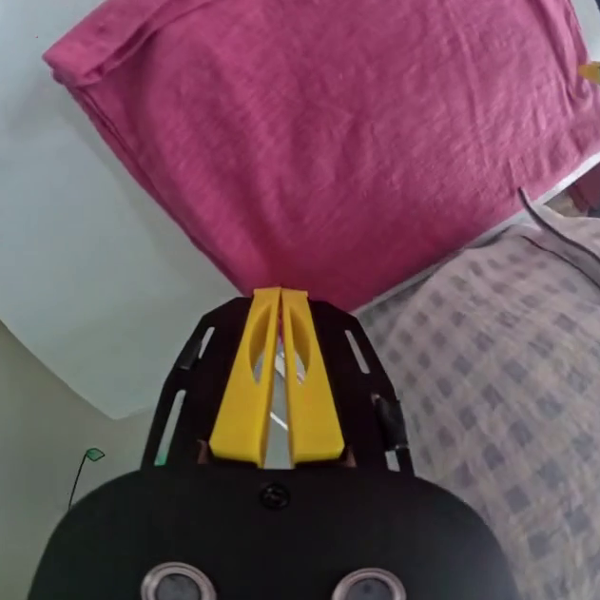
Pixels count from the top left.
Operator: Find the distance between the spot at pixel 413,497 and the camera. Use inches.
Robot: about 1.8 inches
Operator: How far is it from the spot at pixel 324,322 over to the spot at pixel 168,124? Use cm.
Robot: about 17.2 centimeters
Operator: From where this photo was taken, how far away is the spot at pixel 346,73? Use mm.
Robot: about 155 millimeters
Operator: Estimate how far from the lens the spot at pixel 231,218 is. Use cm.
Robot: about 19.6 centimeters
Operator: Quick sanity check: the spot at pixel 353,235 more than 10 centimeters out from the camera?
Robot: yes
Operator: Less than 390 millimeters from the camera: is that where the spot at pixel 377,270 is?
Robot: yes
